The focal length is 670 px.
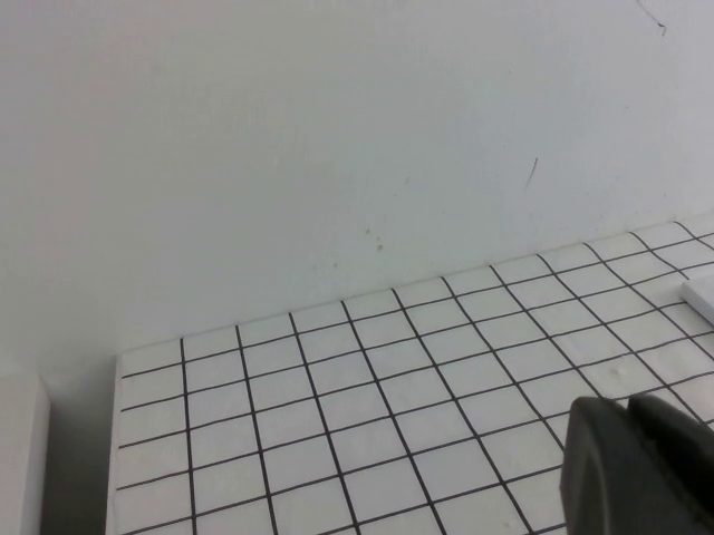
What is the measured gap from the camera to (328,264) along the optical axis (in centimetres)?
62.3

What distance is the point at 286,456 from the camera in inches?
19.59

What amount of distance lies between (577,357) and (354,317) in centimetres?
20.0

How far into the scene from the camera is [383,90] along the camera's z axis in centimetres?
54.0

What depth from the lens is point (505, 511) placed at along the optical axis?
44.1 centimetres

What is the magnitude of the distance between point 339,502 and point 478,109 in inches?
13.31

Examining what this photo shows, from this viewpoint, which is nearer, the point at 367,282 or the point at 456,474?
the point at 456,474

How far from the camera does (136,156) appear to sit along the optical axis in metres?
0.52

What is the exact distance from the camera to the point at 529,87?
577 millimetres

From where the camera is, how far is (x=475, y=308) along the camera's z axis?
0.62m

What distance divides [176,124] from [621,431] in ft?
1.53

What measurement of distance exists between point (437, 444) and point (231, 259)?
239 mm

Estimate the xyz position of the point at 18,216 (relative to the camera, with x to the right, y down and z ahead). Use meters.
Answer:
(-0.256, -0.046, 0.520)

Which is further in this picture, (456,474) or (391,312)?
(391,312)

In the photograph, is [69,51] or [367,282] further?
[367,282]

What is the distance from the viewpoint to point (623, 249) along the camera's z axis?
68.0 cm

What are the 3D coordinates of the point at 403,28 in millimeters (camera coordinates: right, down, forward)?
(38, -190, 516)

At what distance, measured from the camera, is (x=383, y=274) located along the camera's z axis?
0.65 m

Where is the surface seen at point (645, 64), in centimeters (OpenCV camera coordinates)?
(25.6, -18.6, 59.5)

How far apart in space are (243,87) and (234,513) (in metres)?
0.31

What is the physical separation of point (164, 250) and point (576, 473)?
503 mm
